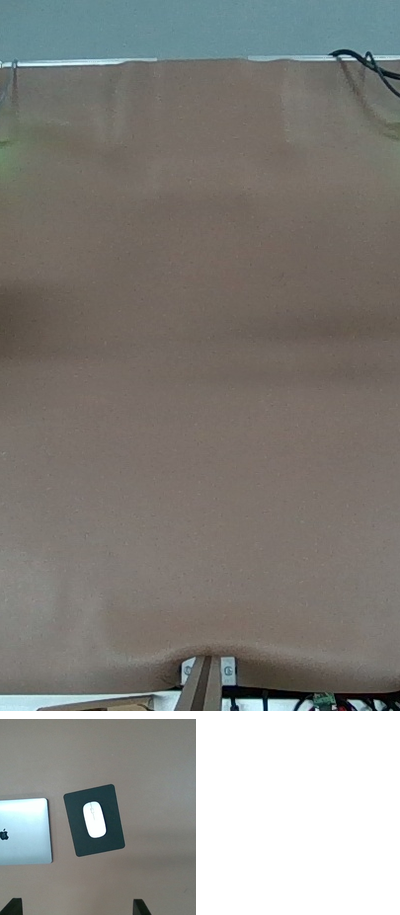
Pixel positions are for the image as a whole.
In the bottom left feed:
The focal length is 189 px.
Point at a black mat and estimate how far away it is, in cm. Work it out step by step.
Pixel: (97, 847)
Opposite edges: (88, 789), (101, 852)
Span in the image = sqrt((101 - 88)^2 + (852 - 789)^2) = 64 px
Real span ≈ 20.9 cm
Distance from the camera = focal length * real span / span in the image = 189 * 20.9 / 64 = 61.7 cm
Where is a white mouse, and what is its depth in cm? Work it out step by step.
Pixel: (94, 819)
Opposite edges: (90, 802), (98, 837)
Span in the image = sqrt((98 - 90)^2 + (837 - 802)^2) = 36 px
Real span ≈ 11.3 cm
Distance from the camera = focal length * real span / span in the image = 189 * 11.3 / 36 = 59.3 cm
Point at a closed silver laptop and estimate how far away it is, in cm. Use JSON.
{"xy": [3, 831], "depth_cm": 61.0}
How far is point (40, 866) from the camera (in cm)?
63.3
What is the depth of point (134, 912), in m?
0.145
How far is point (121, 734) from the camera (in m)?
0.566
